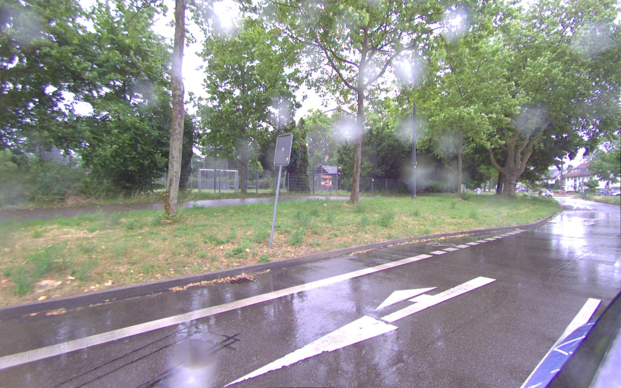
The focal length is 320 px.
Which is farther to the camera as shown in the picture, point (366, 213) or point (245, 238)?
point (366, 213)

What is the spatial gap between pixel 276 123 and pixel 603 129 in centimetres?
2768

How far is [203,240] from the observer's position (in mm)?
6889

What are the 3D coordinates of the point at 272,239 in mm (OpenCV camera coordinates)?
(-737, 1044, 7078)

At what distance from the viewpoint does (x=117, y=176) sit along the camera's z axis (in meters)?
15.2

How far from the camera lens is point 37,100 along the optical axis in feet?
43.3

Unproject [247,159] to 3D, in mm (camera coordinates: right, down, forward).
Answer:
(-3906, -1980, 21453)

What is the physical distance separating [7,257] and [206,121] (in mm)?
13961

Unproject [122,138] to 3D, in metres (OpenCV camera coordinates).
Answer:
(-7.81, -2.11, 13.66)

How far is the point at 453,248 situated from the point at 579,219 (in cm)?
1299

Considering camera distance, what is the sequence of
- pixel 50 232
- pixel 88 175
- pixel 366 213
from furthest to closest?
pixel 88 175 > pixel 366 213 > pixel 50 232

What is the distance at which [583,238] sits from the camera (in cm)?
1010

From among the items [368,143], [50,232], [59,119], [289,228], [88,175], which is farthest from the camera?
[368,143]

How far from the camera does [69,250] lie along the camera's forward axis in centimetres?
562

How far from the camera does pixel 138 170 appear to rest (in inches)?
595

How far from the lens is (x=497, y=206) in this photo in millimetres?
20686

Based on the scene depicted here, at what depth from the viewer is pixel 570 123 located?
30164mm

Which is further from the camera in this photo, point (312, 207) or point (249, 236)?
point (312, 207)

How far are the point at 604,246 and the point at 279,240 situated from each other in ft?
28.7

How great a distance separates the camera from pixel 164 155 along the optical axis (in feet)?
53.8

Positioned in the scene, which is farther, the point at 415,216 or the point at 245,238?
the point at 415,216

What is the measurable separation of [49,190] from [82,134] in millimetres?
2633

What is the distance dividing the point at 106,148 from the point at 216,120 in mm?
9703
